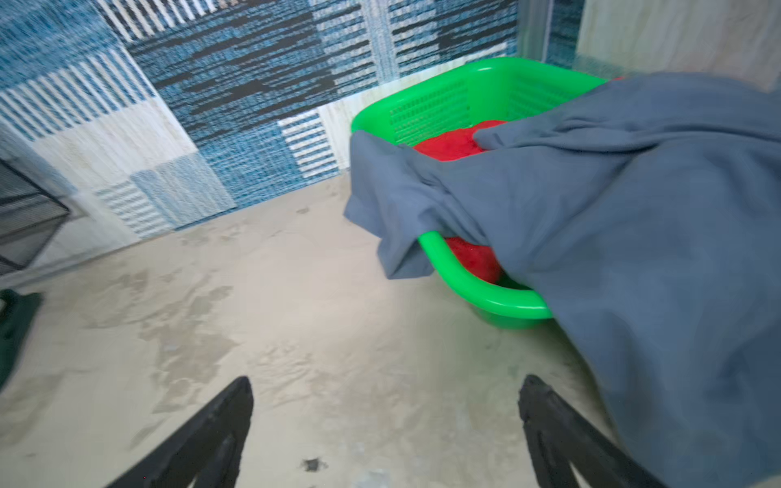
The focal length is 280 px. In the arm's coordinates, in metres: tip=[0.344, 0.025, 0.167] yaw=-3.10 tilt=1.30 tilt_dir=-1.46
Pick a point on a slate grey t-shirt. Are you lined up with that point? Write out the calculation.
Slate grey t-shirt: pixel (634, 211)
Going straight down, the gripper lands at: (437, 479)
Error right in the picture: about 0.141 m
Error up in the picture: about 0.089 m
Picture right, in the arm's axes = (cos(yaw), sin(yaw)) = (cos(-3.10), sin(-3.10)) = (-0.999, -0.042)
Picture up, in the arm's axes = (-sin(yaw), cos(yaw)) = (0.042, -0.999)
Move = error right * picture right + error up * picture up = 0.141 * (-0.999, -0.042) + 0.089 * (0.042, -0.999) = (-0.137, -0.095) m
Goal = tip + move = (0.344, 0.025) + (-0.137, -0.095) = (0.207, -0.070) m
Distance to move = sqrt((-0.137)^2 + (-0.095)^2) = 0.167 m
Lined up (within 0.02 m)? 0.167 >= 0.02, so no
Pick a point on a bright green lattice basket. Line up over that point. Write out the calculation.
Bright green lattice basket: pixel (427, 110)
Going straight down, the gripper lands at: (437, 479)
Error right in the picture: about 0.056 m (as if seen from straight overhead; perspective puts the point's pixel left of the landing spot)
Error up in the picture: about 0.420 m
Picture right, in the arm's axes = (cos(yaw), sin(yaw)) = (cos(-3.10), sin(-3.10)) = (-0.999, -0.042)
Picture up, in the arm's axes = (-sin(yaw), cos(yaw)) = (0.042, -0.999)
Move = error right * picture right + error up * picture up = 0.056 * (-0.999, -0.042) + 0.420 * (0.042, -0.999) = (-0.038, -0.422) m
Goal = tip + move = (0.344, 0.025) + (-0.038, -0.422) = (0.306, -0.397) m
Distance to move = sqrt((-0.038)^2 + (-0.422)^2) = 0.424 m
Lined up to begin with (within 0.02 m)? 0.424 >= 0.02, so no
